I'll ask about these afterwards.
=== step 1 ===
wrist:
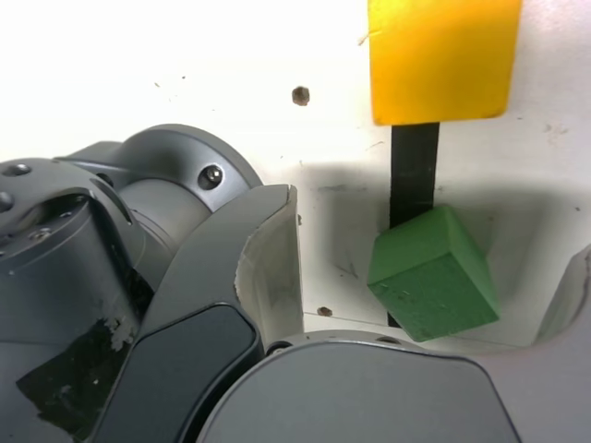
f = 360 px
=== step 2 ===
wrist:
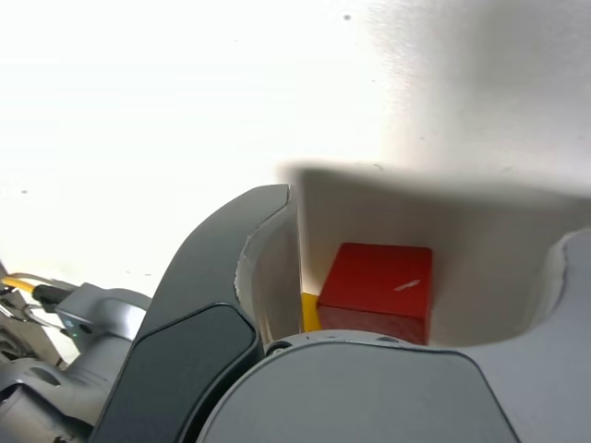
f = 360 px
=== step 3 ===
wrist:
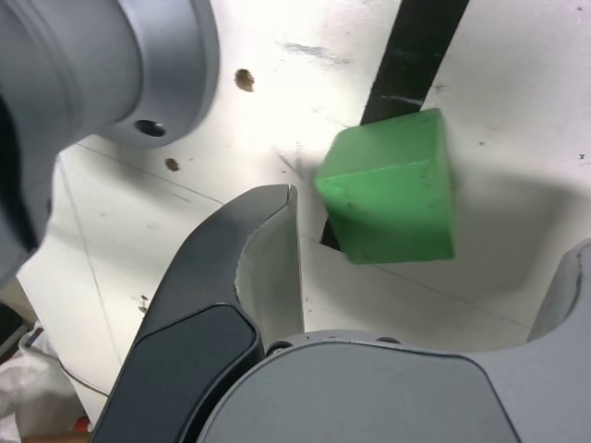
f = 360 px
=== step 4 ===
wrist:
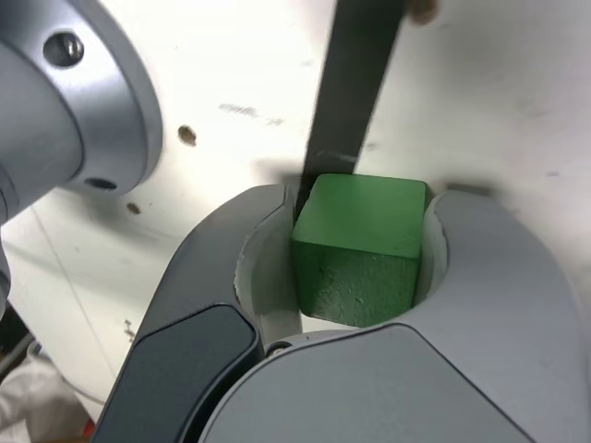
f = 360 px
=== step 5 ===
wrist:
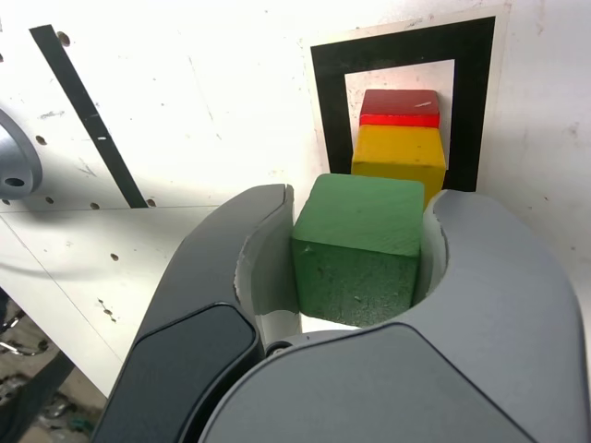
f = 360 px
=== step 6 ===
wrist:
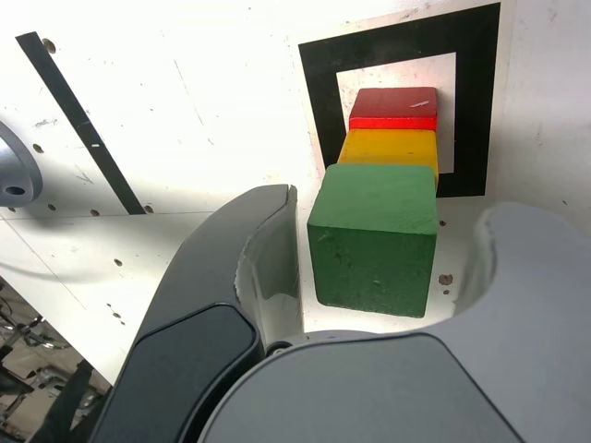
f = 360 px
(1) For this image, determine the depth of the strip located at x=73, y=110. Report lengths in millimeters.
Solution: In this image, the depth of the strip located at x=73, y=110 is roughly 265 mm.
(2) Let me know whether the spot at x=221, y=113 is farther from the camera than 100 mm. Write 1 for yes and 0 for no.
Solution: 1
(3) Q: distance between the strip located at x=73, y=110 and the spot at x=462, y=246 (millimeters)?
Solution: The strip located at x=73, y=110 and the spot at x=462, y=246 sit about 299 mm from each other.
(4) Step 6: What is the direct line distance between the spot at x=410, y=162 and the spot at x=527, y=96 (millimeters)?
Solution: The straight-line distance between the spot at x=410, y=162 and the spot at x=527, y=96 is 91 mm.
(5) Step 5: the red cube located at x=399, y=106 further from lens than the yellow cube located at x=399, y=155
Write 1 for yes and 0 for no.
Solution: 1
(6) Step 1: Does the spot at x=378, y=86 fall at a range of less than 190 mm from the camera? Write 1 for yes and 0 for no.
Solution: 1
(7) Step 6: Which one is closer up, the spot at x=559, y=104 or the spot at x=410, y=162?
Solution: From the camera's viewpoint, the closer of the spot at x=559, y=104 and the spot at x=410, y=162 is the spot at x=410, y=162.
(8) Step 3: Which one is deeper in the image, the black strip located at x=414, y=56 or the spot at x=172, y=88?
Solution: Comparing how far the spot at x=172, y=88 and the black strip located at x=414, y=56 are from the camera, the farther is the spot at x=172, y=88.
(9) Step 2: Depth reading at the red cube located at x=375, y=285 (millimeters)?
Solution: Along the camera's viewing axis, the red cube located at x=375, y=285 is 141 mm out.
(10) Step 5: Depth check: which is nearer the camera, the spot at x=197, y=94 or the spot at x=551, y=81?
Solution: Of the two, the spot at x=197, y=94 and the spot at x=551, y=81, the one nearest the camera is the spot at x=551, y=81.
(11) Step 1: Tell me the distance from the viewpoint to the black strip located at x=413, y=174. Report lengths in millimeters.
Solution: The black strip located at x=413, y=174 has a depth from the camera of 168 mm.
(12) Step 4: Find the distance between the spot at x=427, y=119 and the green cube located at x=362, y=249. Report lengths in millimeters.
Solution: Between the spot at x=427, y=119 and the green cube located at x=362, y=249, the distance is 49 mm.
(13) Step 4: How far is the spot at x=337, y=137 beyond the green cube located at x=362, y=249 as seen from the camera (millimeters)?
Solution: Measured from the camera, the spot at x=337, y=137 sits behind the green cube located at x=362, y=249 by 26 mm.
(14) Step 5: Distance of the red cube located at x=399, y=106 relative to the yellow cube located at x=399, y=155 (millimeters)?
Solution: Measured in 3D, the distance from the yellow cube located at x=399, y=155 to the red cube located at x=399, y=106 is 45 mm.
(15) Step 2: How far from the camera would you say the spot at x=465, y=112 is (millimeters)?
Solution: The z-distance from the camera to the spot at x=465, y=112 is 119 mm.
